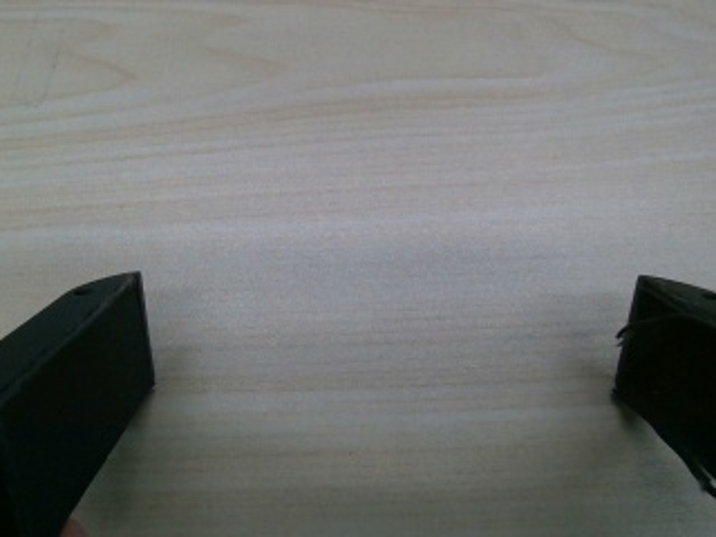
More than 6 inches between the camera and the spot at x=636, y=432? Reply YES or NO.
NO

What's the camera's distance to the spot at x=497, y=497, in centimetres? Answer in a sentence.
The spot at x=497, y=497 is at a depth of 9.8 centimetres.

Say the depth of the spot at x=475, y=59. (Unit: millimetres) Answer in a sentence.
The spot at x=475, y=59 has a depth from the camera of 147 millimetres.

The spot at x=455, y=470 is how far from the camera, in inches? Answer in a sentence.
The range from the camera to the spot at x=455, y=470 is 3.9 inches.

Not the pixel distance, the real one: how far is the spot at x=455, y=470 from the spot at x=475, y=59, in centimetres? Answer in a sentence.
The spot at x=455, y=470 and the spot at x=475, y=59 are 11.6 centimetres apart.

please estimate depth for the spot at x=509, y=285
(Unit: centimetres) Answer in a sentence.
Measured from the camera, the spot at x=509, y=285 is 11.7 centimetres away.

